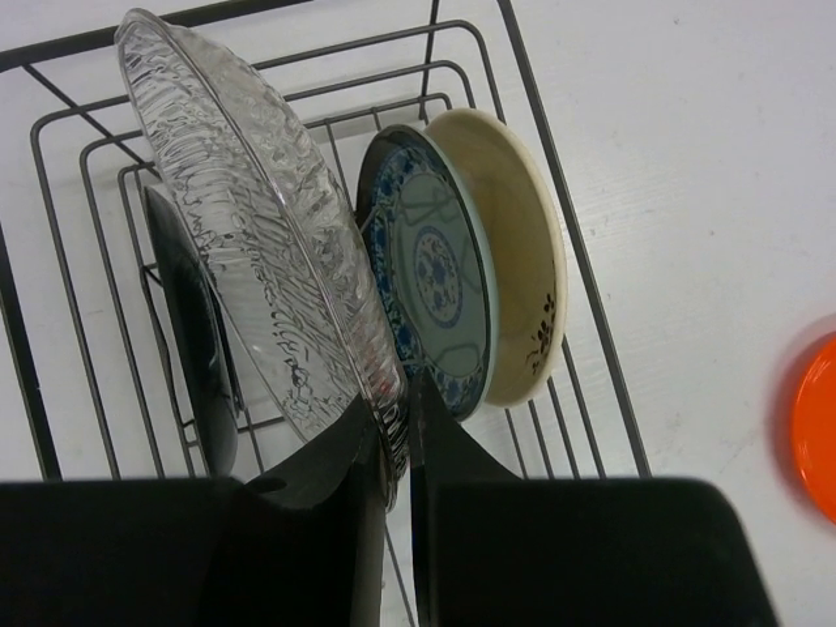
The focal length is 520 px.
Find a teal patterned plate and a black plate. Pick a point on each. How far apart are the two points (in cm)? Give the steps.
Teal patterned plate: pixel (425, 238), depth ≈ 26.9 cm
Black plate: pixel (190, 299), depth ≈ 20.1 cm
Offset across the image ≈ 9.9 cm
Depth offset = 26.9 − 20.1 = 6.8 cm
Straight-line distance = √(offset across the image² + depth offset²) = √(9.9² + 6.8²) = 12.0 cm
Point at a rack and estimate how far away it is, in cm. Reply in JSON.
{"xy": [329, 124], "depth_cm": 33.9}
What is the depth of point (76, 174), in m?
0.331
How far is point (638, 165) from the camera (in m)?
0.356
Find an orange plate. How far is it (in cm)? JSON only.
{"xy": [814, 414], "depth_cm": 34.8}
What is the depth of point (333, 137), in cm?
34.1
